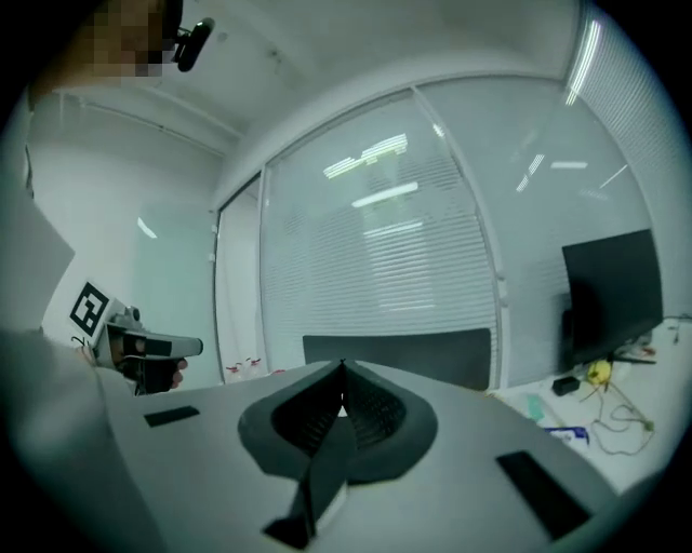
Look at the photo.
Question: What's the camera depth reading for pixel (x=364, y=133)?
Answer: 75.1 centimetres.

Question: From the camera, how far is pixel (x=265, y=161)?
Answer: 109.8 centimetres.

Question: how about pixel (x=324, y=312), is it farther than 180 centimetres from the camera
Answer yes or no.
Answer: No.

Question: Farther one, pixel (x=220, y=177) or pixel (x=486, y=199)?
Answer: Pixel (x=220, y=177).

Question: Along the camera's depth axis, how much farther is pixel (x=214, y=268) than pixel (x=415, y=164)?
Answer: 80.7 centimetres.

